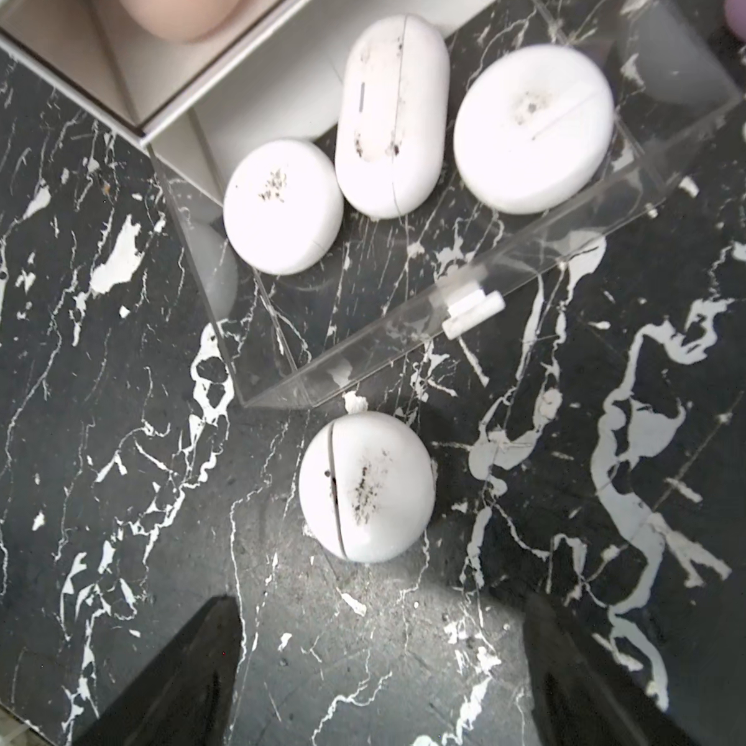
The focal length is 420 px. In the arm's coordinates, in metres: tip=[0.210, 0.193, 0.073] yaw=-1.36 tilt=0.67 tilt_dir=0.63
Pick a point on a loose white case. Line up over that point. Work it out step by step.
Loose white case: at (365, 494)
Going straight down, the gripper lands at: (436, 549)
Offset right in the picture: about -0.019 m
Offset up in the picture: about 0.020 m
Picture right, in the arm's axes = (cos(yaw), sin(yaw)) = (cos(-1.36), sin(-1.36)) = (0.209, -0.978)
Picture up, in the arm's axes = (-sin(yaw), cos(yaw)) = (0.978, 0.209)
Move = offset right * picture right + offset up * picture up = -0.019 * (0.209, -0.978) + 0.020 * (0.978, 0.209) = (0.016, 0.023) m
Target = tip + move = (0.210, 0.193) + (0.016, 0.023) = (0.226, 0.216) m
Length of the move = sqrt(0.016^2 + 0.023^2) = 0.028 m
Lined up before moving (within 0.02 m)? 0.028 >= 0.02, so no
